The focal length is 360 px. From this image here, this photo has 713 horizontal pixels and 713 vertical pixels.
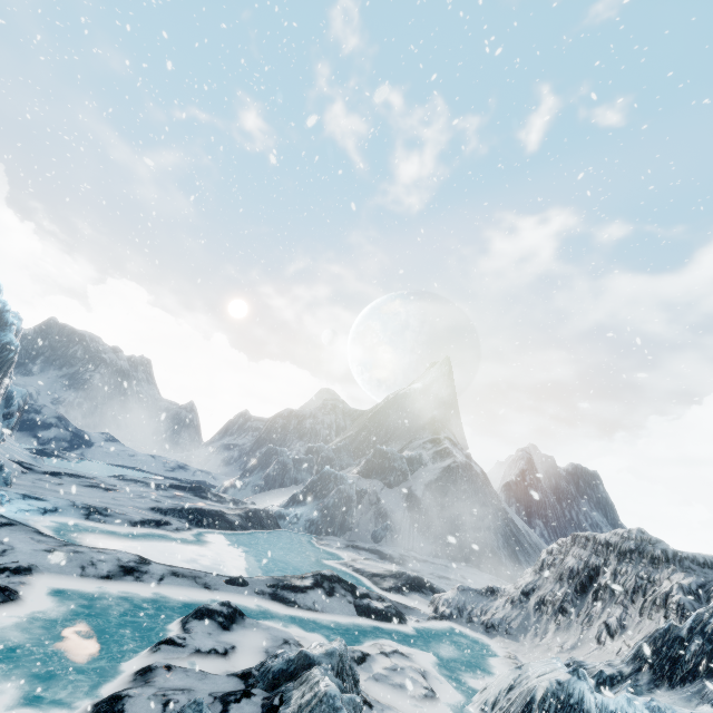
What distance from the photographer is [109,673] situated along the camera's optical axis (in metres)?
6.66

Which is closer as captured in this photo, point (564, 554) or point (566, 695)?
point (566, 695)

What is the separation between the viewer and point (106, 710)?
5.16 metres

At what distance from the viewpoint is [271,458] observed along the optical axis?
48.8 metres

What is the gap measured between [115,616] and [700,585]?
18309 millimetres

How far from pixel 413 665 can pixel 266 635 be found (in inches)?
155

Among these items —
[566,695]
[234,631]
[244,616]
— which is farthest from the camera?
[244,616]

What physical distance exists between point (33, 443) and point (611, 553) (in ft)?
226

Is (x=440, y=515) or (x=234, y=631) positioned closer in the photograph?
(x=234, y=631)

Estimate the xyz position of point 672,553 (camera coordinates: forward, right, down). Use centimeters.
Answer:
(1381, 1224, 762)

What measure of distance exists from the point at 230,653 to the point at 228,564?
9.44 m

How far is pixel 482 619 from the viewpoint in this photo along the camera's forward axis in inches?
581

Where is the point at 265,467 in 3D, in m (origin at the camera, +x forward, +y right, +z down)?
(47.59, -12.12, 14.80)

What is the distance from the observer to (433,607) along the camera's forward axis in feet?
51.3

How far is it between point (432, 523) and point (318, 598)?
2634cm

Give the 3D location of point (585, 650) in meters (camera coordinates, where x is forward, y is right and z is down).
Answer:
(12.30, 7.90, 10.13)

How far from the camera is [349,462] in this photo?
2156 inches

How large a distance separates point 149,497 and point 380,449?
83.8 feet

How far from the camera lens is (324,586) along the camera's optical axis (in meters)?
13.2

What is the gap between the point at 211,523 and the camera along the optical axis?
887 inches

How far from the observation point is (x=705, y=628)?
919cm

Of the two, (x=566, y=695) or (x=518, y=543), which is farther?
(x=518, y=543)

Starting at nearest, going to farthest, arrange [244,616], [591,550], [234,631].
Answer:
1. [234,631]
2. [244,616]
3. [591,550]
